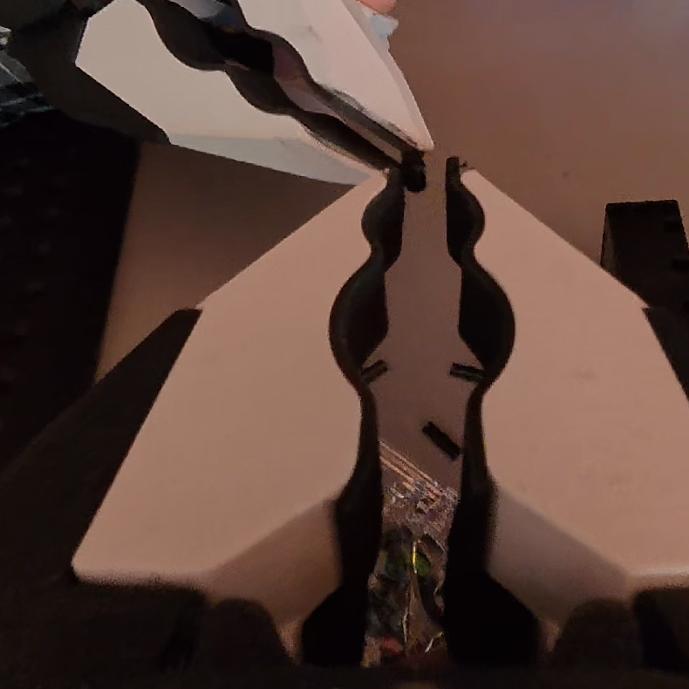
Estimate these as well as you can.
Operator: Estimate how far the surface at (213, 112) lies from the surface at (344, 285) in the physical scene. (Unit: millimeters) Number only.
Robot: 90
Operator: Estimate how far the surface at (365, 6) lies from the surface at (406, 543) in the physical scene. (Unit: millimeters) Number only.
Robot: 163
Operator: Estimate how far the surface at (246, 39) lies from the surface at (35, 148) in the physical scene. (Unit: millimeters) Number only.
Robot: 209
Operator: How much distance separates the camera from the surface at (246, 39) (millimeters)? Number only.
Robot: 212
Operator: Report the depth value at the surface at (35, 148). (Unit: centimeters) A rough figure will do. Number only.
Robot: 38
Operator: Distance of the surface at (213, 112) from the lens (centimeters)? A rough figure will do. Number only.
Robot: 17
